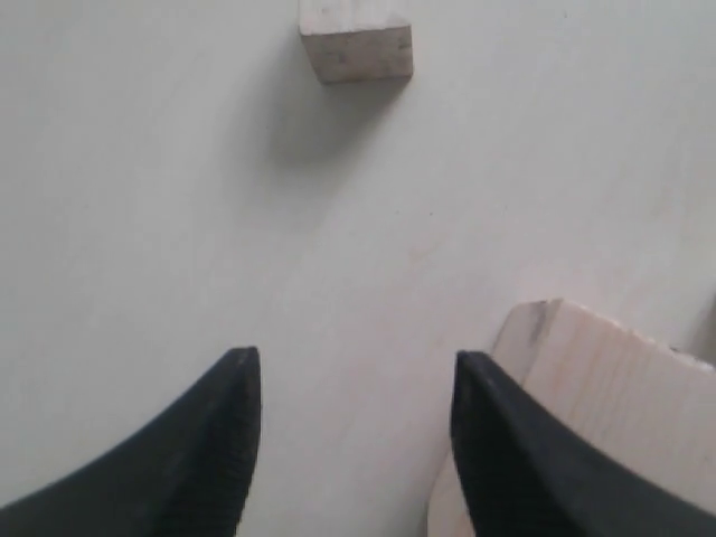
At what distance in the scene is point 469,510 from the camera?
0.347 feet

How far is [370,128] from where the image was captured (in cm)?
22.4

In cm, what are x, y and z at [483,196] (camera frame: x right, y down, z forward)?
(5.0, -1.8, 21.6)

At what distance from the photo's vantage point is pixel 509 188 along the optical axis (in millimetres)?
215

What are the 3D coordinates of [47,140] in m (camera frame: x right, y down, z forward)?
(-0.134, -0.045, 0.241)

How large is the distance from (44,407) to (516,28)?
246mm

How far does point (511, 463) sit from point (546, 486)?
13 millimetres

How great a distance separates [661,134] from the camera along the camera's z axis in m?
0.210

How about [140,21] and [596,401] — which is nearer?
[596,401]

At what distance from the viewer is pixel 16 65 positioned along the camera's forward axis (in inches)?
9.71

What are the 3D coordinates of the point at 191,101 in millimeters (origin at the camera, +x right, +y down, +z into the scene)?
(-70, -60, 235)

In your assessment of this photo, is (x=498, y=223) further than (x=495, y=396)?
Yes

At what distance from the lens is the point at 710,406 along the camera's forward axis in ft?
0.415

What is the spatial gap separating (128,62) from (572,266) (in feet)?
0.665

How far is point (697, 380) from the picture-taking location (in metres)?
0.127

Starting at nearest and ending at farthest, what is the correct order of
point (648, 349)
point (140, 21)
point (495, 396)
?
point (495, 396)
point (648, 349)
point (140, 21)

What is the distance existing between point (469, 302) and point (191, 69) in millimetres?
151

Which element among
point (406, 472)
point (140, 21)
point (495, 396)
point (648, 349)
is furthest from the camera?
point (140, 21)

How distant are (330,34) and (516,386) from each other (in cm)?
13.8

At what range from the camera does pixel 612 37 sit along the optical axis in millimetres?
216

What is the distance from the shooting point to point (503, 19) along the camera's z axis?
0.729 ft

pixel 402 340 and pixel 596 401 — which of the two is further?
pixel 402 340

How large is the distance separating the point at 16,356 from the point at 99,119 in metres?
0.106
